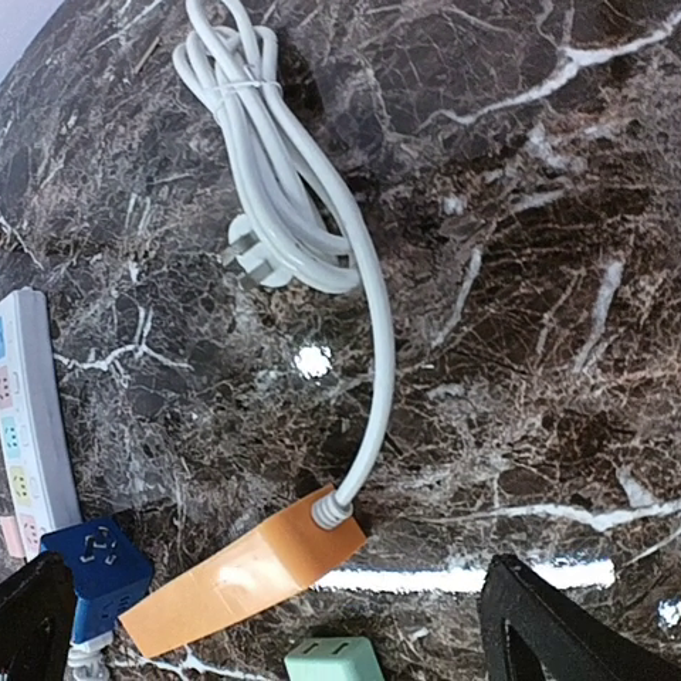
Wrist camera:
Query: If a function returns true when its first argument is farther from the camera, does `check(the cube at (321, 659), the blue plug)` return true?
Result: no
Query: Rotating the picture 90 degrees counterclockwise, which would sit farther right, the white power strip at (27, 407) or the blue plug?
Result: the blue plug
Query: Which would be the incorrect pick if the instruction was 'take the one on the right in this view', the cube at (321, 659) or the white power strip?
Result: the white power strip
Query: If the image gets a direction arrow showing which way the gripper must move to reach the white power strip, does it point right or left?
Result: left
Query: Which way, rightward or leftward in the camera's view, must the cube at (321, 659) be slid to knock into the blue plug?
Result: leftward
Query: Splitting the image down the middle and listing items per half, on which half's list, left or right, does the blue plug not appear?
Result: right
